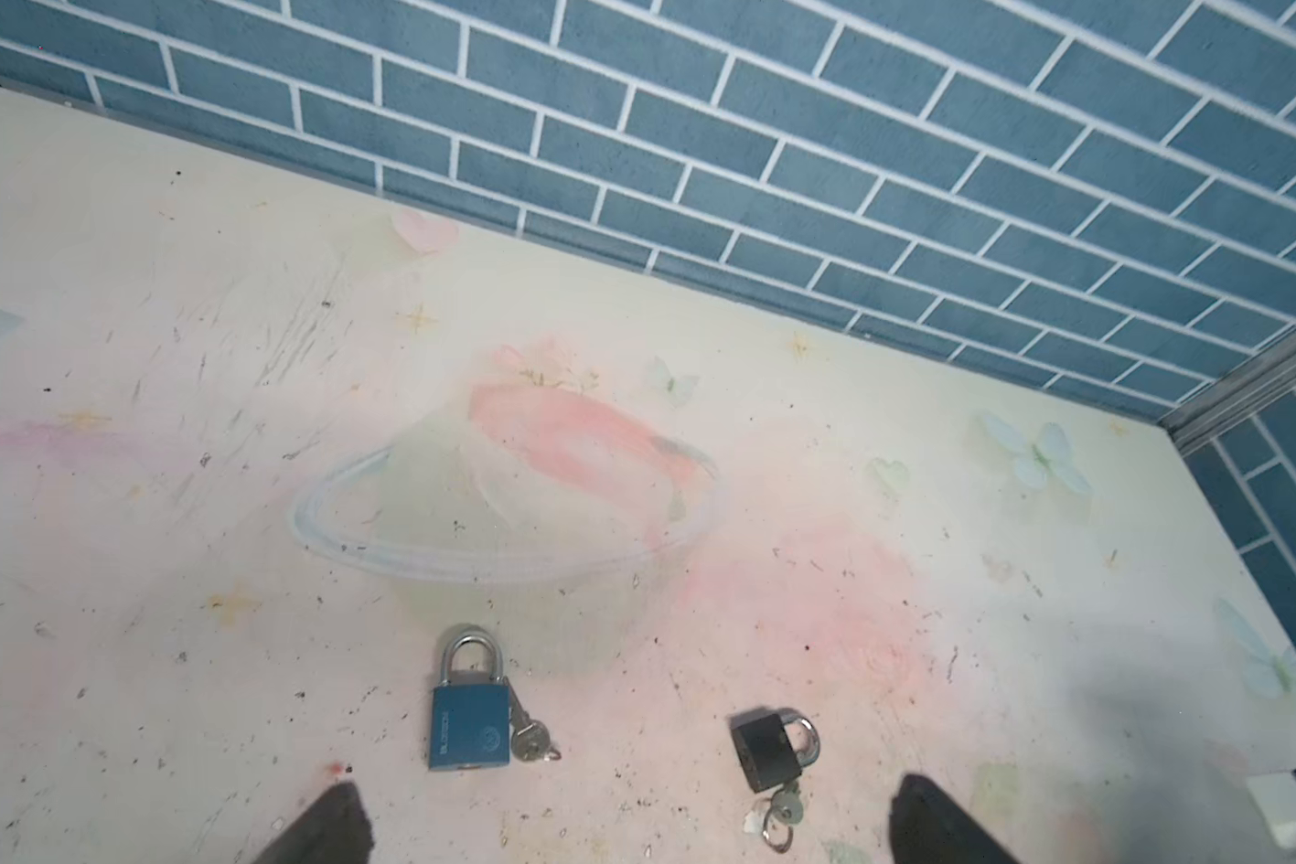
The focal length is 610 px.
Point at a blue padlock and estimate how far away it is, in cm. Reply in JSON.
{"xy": [473, 707], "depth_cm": 30.3}
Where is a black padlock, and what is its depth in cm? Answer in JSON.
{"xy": [771, 763], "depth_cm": 33.2}
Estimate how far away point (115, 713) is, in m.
0.272
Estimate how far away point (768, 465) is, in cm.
46.9
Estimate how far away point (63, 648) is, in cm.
27.9
